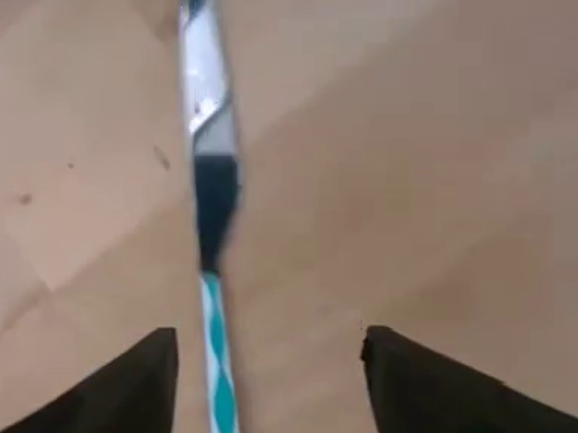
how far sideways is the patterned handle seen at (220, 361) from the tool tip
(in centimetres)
1.1 cm to the left
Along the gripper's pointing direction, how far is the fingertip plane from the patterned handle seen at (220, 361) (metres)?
Approx. 0.073 m
